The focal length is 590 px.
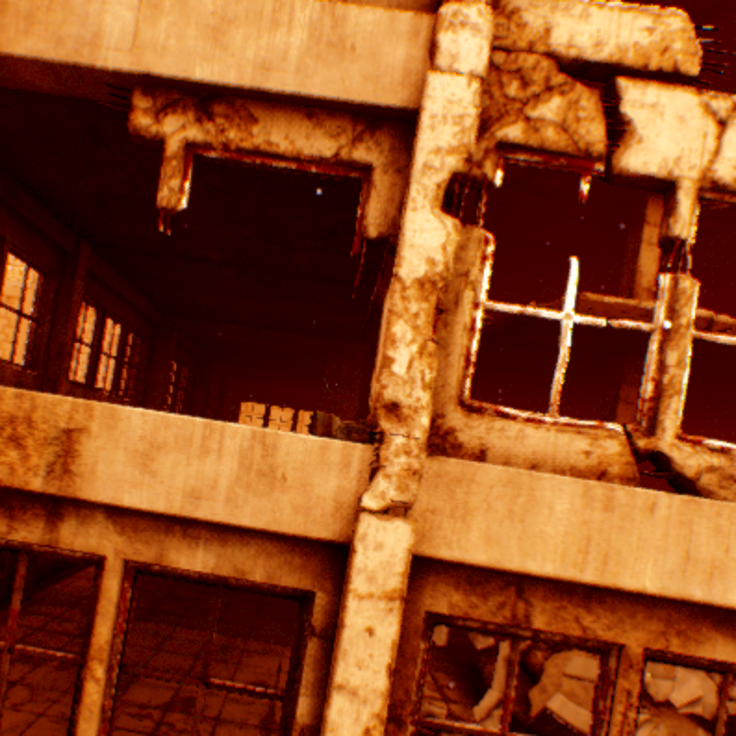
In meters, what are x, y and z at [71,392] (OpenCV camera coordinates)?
(-5.06, 0.42, 9.56)

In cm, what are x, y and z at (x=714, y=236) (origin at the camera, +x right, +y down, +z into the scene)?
(704, -260, 1368)

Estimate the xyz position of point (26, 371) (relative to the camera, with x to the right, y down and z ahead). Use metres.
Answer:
(-4.91, 0.06, 8.03)

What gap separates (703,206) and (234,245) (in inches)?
223

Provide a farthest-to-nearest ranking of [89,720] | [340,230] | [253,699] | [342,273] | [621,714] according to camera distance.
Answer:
[342,273] > [340,230] > [253,699] > [621,714] > [89,720]

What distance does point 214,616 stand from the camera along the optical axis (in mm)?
3944

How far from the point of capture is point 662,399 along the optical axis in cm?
437

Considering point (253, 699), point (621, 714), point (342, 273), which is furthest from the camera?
point (342, 273)

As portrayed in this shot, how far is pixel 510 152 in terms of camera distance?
4611 mm

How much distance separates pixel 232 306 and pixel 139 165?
5.94 metres

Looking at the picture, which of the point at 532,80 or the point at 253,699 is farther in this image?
the point at 253,699

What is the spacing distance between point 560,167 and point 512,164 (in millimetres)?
338

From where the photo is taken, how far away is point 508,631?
4.10 metres

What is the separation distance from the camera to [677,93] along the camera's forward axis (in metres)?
4.71

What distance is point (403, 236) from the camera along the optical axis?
417 centimetres

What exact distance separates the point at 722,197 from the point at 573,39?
5.01 feet

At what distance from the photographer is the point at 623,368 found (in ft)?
38.7

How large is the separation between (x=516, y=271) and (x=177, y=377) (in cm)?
991

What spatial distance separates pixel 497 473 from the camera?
13.3 feet

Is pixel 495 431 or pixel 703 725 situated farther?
pixel 703 725

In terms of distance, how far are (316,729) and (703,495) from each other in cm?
311

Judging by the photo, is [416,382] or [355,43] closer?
[416,382]

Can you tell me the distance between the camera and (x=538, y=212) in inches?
532
